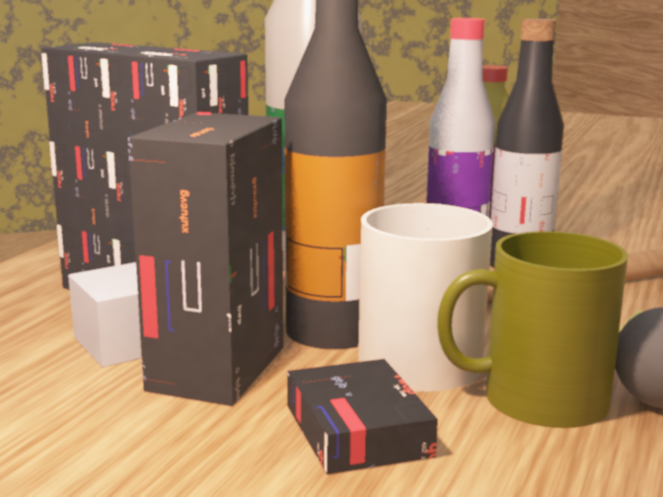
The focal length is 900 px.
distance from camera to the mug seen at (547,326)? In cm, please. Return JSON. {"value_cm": 56.3}
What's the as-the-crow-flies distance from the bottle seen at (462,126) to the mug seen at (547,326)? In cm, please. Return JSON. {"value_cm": 30.6}
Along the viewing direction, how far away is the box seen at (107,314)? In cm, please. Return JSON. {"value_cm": 64.4}
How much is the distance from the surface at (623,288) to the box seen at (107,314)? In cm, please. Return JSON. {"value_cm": 35.2}
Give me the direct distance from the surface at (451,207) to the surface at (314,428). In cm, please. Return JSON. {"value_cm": 21.4}
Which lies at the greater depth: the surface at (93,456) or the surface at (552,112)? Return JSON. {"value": "surface at (552,112)"}
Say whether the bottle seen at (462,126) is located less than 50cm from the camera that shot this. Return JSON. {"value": false}
